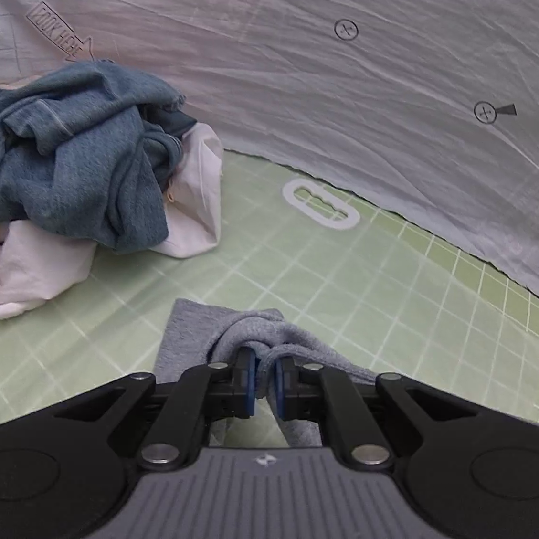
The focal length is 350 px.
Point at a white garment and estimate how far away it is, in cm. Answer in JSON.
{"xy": [192, 201], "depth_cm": 34.2}
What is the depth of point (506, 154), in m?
0.34
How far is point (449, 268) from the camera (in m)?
0.37
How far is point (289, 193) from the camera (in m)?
0.43
